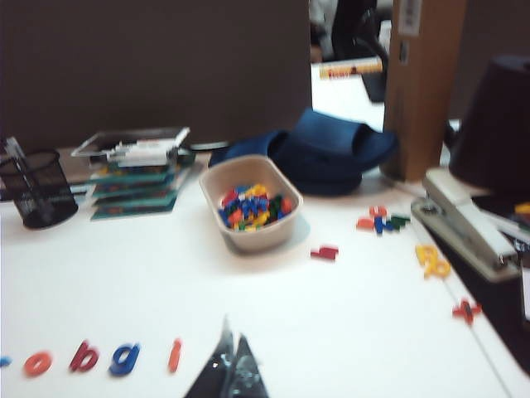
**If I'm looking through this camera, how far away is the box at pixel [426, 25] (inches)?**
Around 18.7 in

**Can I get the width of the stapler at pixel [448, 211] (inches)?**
Around 2.0 in

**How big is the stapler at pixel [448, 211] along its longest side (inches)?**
Around 5.9 in

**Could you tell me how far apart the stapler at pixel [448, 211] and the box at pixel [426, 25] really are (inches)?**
Around 9.3 in

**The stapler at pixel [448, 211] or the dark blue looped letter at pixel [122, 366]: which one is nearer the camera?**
The dark blue looped letter

